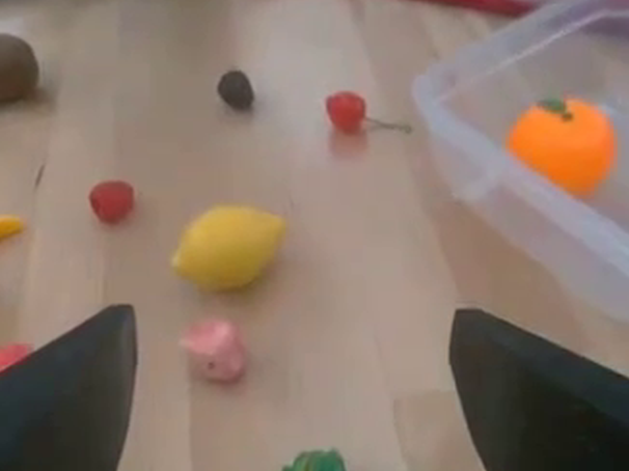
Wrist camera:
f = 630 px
Camera's-eye view: which sideways move, right or left, would risk hitting the orange @ x=562, y=139?
(A) right
(B) left
Answer:
A
Which side of the orange @ x=562, y=139, right or left from the camera's view, is nearer to the lemon @ x=232, y=238 for a hand to reach in?
(A) right
(B) left
Answer:
B
